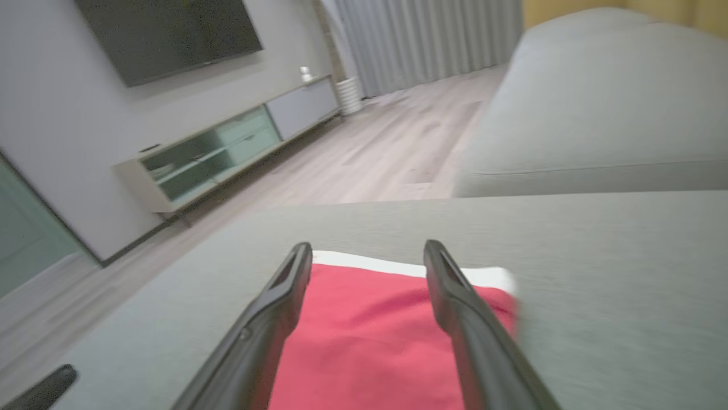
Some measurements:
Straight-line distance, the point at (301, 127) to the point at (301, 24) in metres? ~1.18 metres
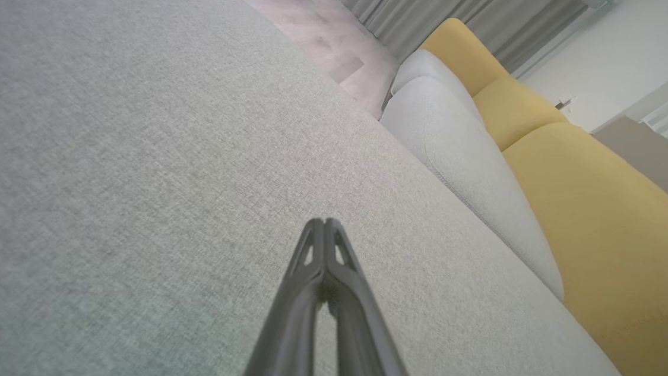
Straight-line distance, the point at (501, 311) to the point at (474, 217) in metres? ~0.17 metres
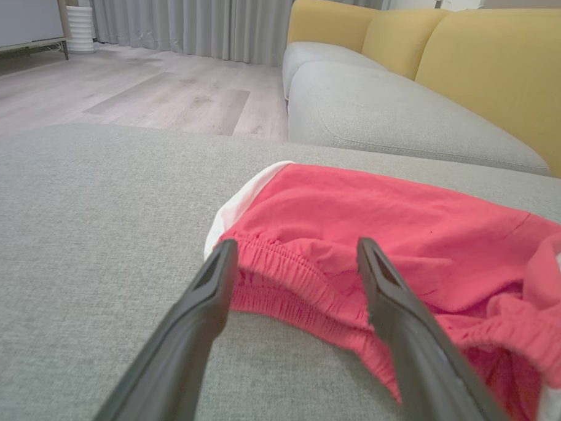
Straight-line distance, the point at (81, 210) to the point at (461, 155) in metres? ~0.65 metres
